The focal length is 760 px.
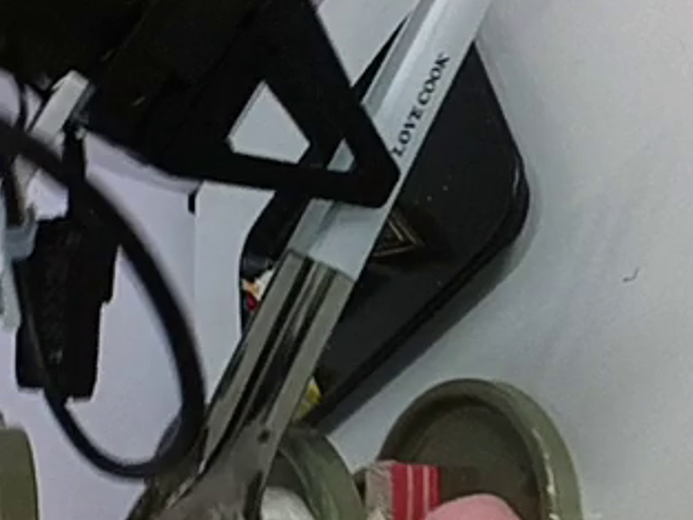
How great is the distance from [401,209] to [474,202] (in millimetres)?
83

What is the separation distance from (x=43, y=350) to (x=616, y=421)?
249mm

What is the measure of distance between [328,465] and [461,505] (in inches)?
4.52

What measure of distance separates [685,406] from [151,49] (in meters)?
0.253

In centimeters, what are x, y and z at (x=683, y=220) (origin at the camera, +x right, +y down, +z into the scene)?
(15.5, -1.8, 32.3)

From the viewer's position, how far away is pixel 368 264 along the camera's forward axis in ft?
1.839

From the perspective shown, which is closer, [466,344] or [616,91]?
[616,91]

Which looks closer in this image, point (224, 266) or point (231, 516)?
point (231, 516)

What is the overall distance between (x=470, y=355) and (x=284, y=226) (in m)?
0.306

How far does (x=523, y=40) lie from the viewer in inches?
18.15

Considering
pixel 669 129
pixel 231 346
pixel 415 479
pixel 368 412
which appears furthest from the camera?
pixel 231 346

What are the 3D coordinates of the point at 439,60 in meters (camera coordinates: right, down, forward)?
(0.032, -0.068, 0.251)

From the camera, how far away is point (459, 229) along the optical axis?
1.540ft

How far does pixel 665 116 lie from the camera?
345mm

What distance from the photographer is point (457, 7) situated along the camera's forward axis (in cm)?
24.9

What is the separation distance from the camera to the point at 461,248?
1.523 feet

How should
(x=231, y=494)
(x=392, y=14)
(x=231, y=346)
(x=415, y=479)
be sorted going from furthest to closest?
(x=231, y=346) → (x=392, y=14) → (x=415, y=479) → (x=231, y=494)

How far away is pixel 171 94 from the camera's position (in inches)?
7.64

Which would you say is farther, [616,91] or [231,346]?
[231,346]

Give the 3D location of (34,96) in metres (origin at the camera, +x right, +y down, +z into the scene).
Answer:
(-0.092, -0.047, 0.206)

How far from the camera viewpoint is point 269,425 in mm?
243

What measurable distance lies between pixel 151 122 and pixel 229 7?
37 millimetres

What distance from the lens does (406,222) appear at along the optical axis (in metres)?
0.529
